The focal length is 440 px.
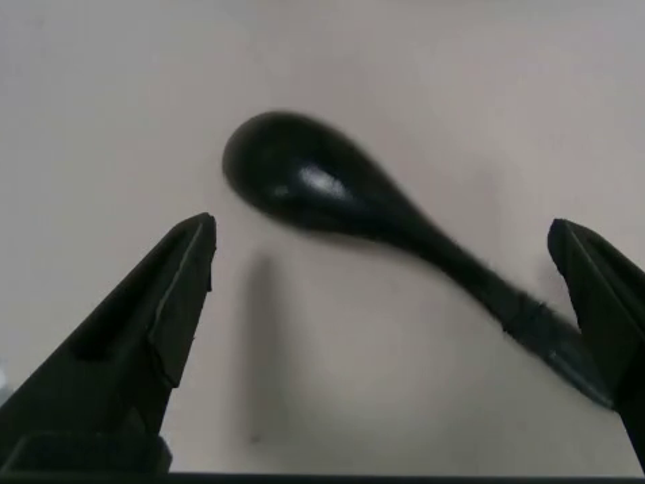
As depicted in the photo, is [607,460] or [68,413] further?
[607,460]

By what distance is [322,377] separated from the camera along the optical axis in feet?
0.521

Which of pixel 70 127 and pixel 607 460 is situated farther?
pixel 70 127

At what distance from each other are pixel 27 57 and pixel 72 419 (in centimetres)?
21.3

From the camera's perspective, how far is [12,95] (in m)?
0.213

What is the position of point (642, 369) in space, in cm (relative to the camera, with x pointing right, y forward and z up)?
(6.4, 8.3, -2.5)

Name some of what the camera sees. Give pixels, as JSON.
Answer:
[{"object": "spoon", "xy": [314, 181]}]

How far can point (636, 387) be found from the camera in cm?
8.6

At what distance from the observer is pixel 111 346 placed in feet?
0.287

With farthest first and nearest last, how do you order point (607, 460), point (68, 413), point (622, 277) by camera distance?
point (607, 460)
point (622, 277)
point (68, 413)

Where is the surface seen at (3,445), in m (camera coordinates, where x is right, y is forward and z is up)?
(-0.046, 0.066, -0.029)

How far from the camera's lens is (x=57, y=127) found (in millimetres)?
210

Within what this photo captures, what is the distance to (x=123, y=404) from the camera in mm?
78

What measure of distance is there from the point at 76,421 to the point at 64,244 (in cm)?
14.5

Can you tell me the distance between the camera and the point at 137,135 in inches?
8.21

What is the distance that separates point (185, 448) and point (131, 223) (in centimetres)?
9.7

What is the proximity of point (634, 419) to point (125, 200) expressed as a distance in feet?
0.652

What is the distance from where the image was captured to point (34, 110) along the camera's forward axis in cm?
21.2
